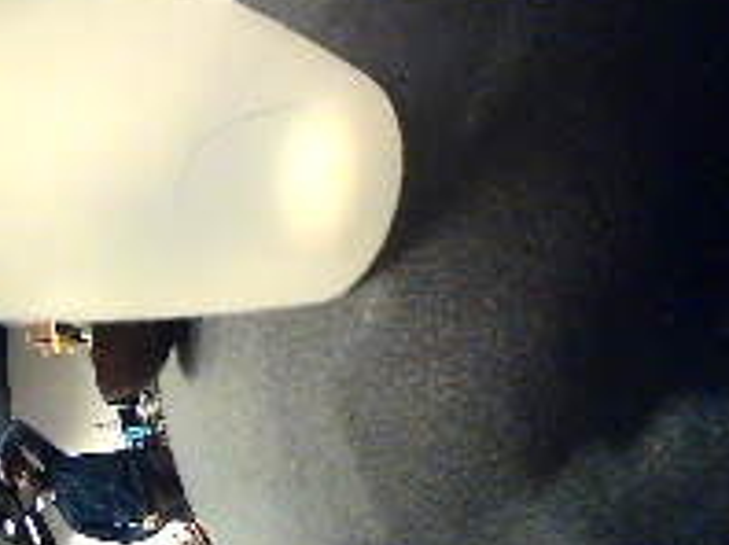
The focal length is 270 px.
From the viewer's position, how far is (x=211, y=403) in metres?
0.19

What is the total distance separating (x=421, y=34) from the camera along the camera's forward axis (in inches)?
2.45

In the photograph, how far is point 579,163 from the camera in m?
0.04

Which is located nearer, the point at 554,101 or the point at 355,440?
the point at 554,101

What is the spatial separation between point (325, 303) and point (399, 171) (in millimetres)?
47

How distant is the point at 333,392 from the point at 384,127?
7.9cm

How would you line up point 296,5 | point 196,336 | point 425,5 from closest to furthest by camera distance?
1. point 425,5
2. point 296,5
3. point 196,336

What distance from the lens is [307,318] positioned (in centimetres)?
9.8

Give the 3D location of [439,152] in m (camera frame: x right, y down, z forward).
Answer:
(0.018, -0.027, 0.061)

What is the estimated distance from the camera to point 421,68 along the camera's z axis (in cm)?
6.3

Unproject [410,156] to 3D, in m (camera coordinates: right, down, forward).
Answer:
(0.012, -0.029, 0.067)

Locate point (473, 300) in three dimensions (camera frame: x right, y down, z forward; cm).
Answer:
(2.2, 0.6, 5.6)

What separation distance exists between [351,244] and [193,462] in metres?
0.36

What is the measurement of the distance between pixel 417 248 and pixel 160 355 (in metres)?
0.29

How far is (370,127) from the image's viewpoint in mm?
58

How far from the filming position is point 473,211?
55 millimetres

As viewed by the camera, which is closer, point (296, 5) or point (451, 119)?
point (451, 119)

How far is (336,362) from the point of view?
86mm

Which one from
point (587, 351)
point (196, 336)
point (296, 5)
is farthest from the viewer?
point (196, 336)

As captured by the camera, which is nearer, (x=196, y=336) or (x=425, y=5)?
(x=425, y=5)

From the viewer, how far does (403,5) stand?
66mm

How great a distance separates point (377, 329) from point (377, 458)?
3.8 centimetres

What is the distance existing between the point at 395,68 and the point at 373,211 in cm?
4.6
